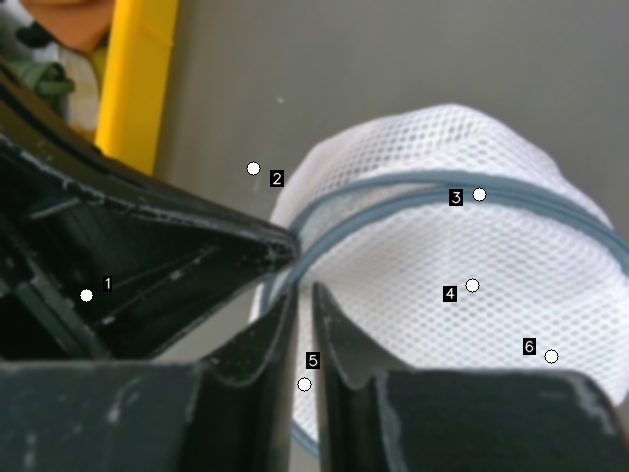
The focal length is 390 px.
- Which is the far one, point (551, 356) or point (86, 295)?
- point (551, 356)
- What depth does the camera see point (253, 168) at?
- roughly 28.2 cm
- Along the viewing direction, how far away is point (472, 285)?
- roughly 16.3 cm
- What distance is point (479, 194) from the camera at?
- roughly 14.0 cm
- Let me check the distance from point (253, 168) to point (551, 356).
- roughly 21.4 cm
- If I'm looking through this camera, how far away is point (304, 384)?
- roughly 17.3 cm
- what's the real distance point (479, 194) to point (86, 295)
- roughly 13.8 cm
